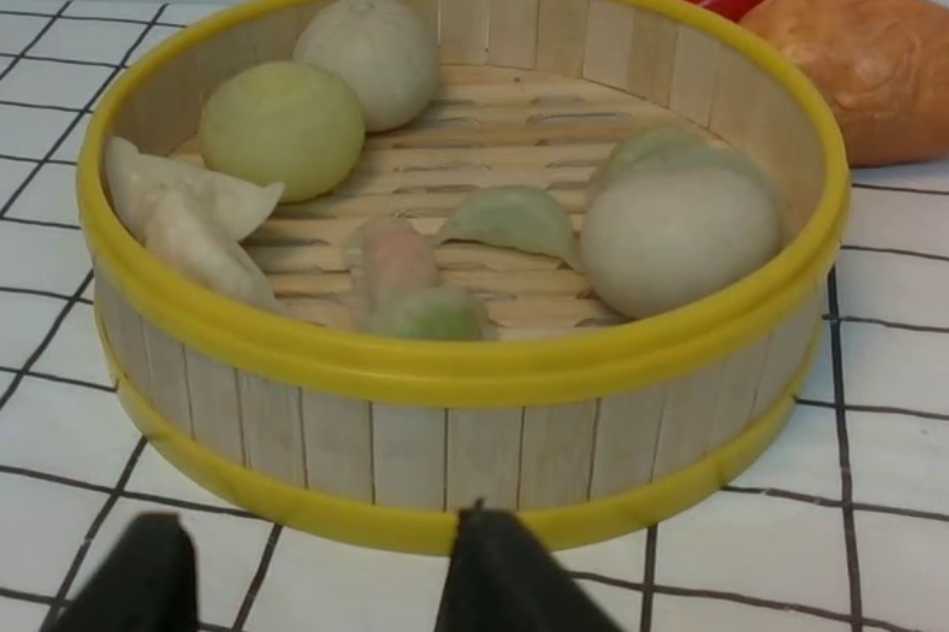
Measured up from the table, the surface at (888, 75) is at 4.3 cm.
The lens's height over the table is 25.5 cm.
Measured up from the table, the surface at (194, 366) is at 4.5 cm.
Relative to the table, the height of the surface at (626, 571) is 0.0 cm.
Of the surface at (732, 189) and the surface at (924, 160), the surface at (924, 160) is lower.
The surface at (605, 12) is 5.4 cm above the table.
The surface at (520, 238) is 3.1 cm above the table.
